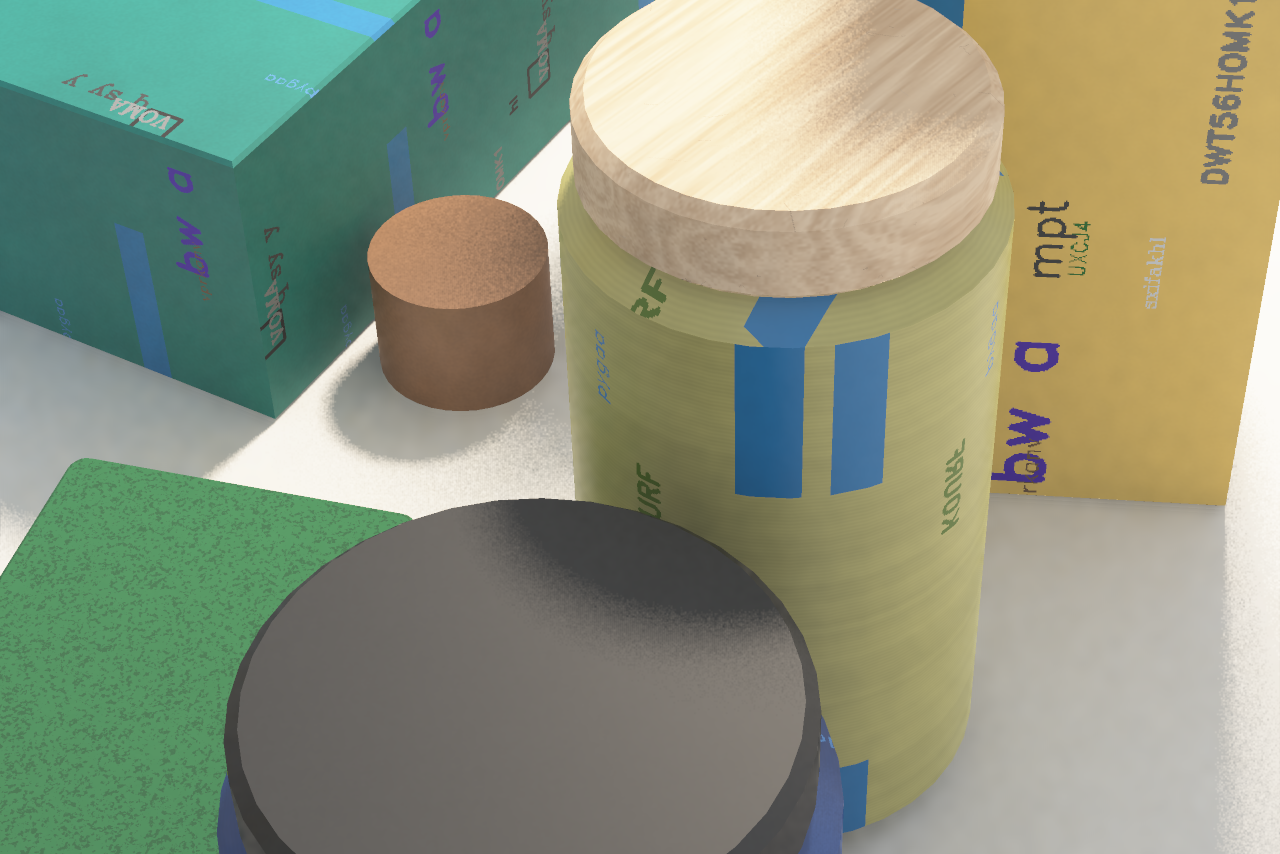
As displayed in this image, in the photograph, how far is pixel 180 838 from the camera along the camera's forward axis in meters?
0.405

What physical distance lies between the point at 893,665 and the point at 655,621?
73 mm

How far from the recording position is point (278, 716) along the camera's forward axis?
330mm

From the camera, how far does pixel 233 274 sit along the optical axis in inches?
19.25

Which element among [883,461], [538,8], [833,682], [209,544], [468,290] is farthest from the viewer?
[538,8]

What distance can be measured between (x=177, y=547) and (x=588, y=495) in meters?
0.091

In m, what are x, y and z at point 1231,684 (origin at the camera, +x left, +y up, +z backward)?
(-0.104, -0.045, -0.455)

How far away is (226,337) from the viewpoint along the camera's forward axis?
1.649 ft

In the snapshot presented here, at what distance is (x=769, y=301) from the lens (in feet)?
1.155

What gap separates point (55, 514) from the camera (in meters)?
0.459

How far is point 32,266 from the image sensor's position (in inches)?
20.55

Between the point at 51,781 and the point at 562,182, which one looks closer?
the point at 562,182

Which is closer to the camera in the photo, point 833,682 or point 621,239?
point 621,239

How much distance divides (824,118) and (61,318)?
225 millimetres

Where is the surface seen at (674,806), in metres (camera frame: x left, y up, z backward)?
(-0.004, -0.047, -0.318)

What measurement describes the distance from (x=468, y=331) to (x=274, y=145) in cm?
5.2

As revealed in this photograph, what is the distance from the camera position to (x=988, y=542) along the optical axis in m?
0.482
